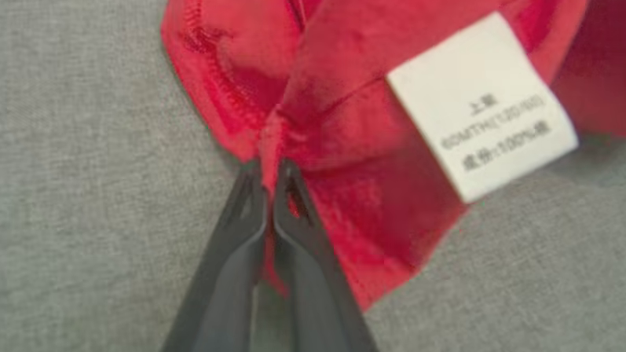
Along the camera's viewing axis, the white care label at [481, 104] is 8.0 centimeters out.
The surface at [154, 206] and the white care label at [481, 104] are 8.2 centimeters apart.
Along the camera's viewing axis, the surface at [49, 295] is 8.5 centimeters out.
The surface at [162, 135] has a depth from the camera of 11.0 centimeters.
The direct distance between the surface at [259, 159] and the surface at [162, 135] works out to 3.5 centimeters.
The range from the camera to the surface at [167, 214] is 10.1 centimeters.
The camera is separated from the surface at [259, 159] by 9.7 centimeters.
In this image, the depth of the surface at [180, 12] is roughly 11.6 centimeters.
